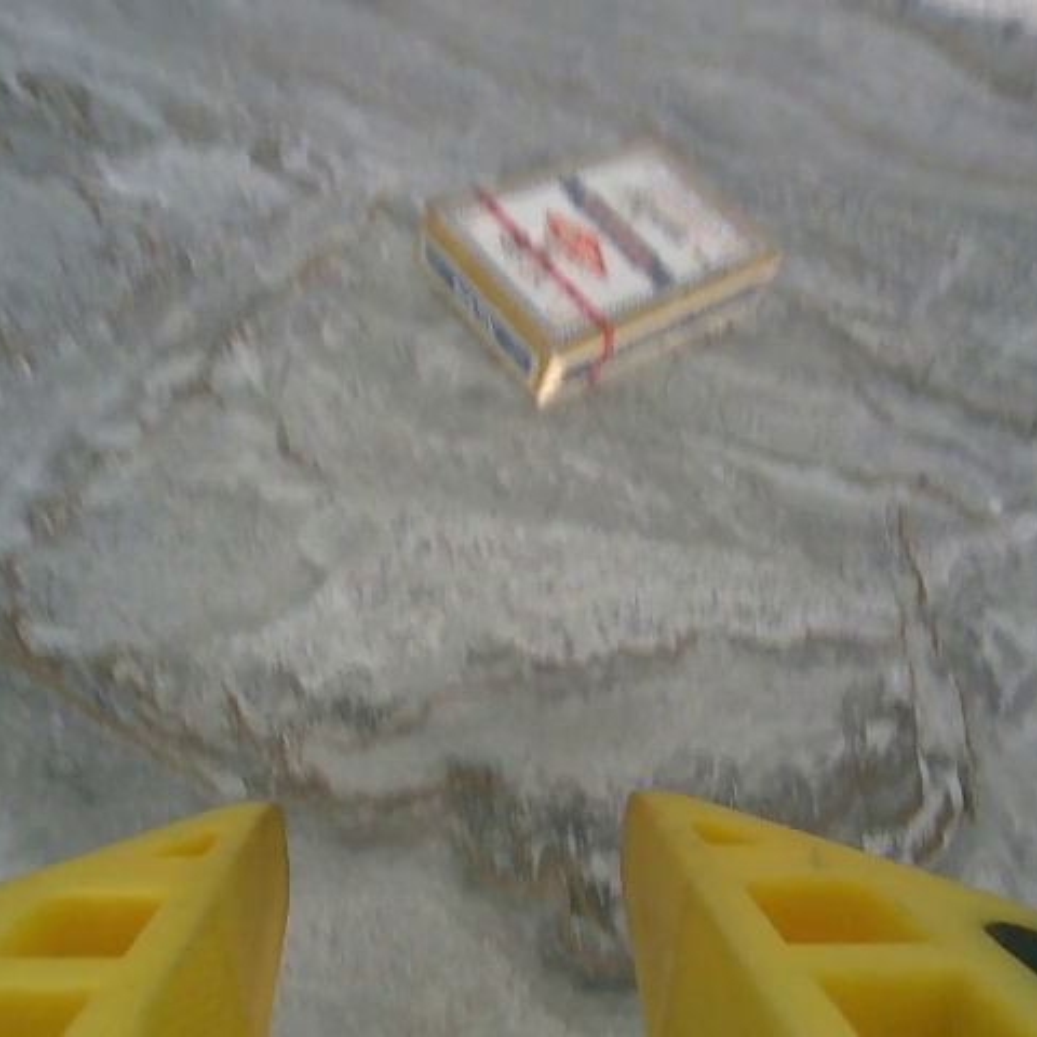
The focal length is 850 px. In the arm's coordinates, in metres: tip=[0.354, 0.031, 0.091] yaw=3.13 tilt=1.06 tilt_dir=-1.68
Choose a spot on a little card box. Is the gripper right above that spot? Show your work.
Little card box: at (597, 260)
Where the gripper would land: (390, 940)
Gap right in the image ~ 0.048 m
Gap up in the image ~ 0.163 m
Image right, in the arm's axes = (cos(yaw), sin(yaw)) = (cos(3.13), sin(3.13)) = (-1.000, 0.012)
Image up, in the arm's axes = (-sin(yaw), cos(yaw)) = (-0.012, -1.000)
Move = gap right * image right + gap up * image up = 0.048 * (-1.000, 0.012) + 0.163 * (-0.012, -1.000) = (-0.050, -0.162) m
New position = tip + move = (0.354, 0.031) + (-0.050, -0.162) = (0.304, -0.131) m
Length of the move = sqrt((-0.050)**2 + (-0.162)**2) = 0.170 m
Lined up (within 0.02 m)? 0.170 >= 0.02, so no
